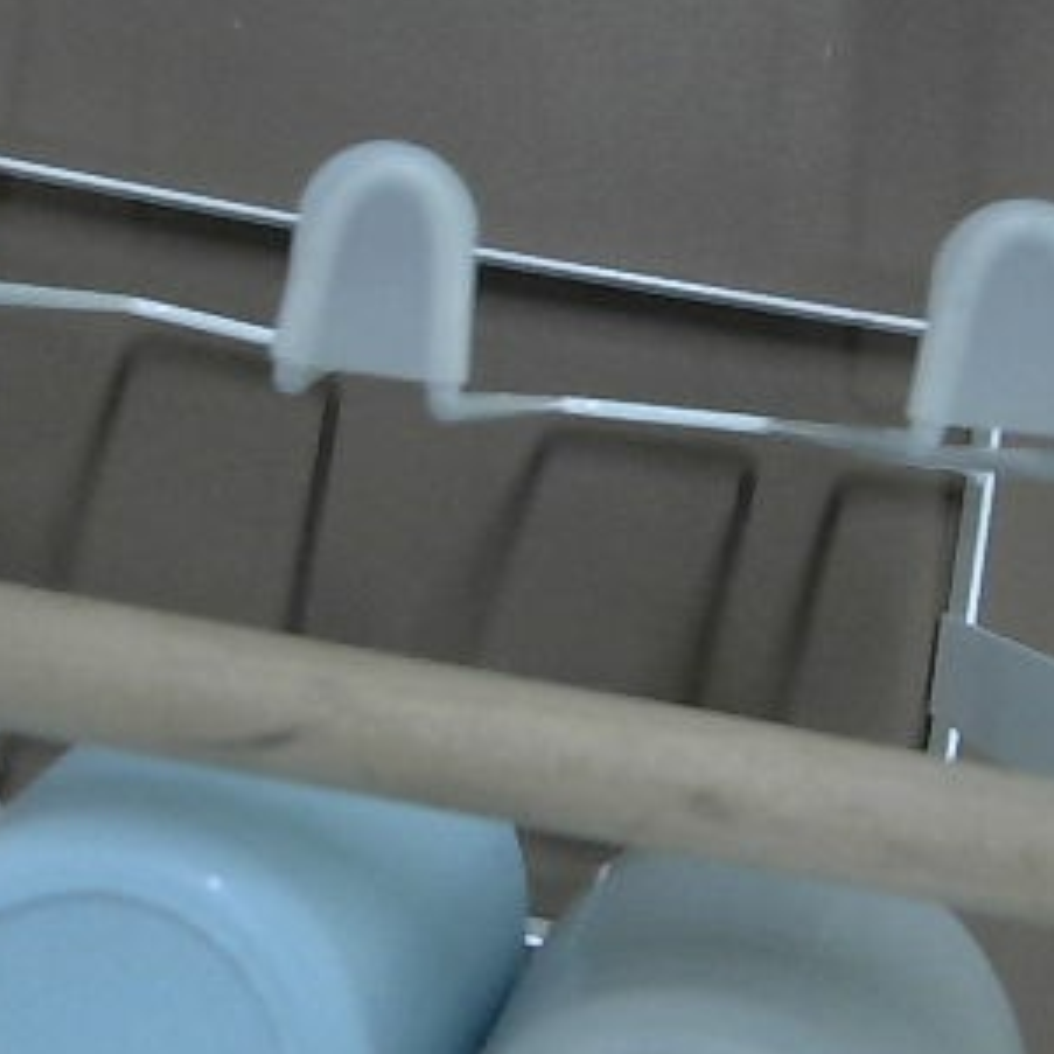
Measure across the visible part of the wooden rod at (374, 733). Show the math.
True size ≈ 1.2 cm
Endpoints: (364, 789), (389, 654)
Size in the image = √((389 - 364)² + (789 - 654)²) = 137 px
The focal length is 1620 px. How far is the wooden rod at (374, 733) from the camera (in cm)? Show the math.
Distance from the camera = focal length × true size / size in the image = 1620 × 1.2 / 137 = 14.2 cm
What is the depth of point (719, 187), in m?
0.33
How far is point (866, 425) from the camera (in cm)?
32.5
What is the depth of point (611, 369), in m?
0.33
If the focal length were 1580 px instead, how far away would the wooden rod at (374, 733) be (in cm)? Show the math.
Distance from the camera = focal length × true size / size in the image = 1580 × 1.2 / 137 = 13.8 cm
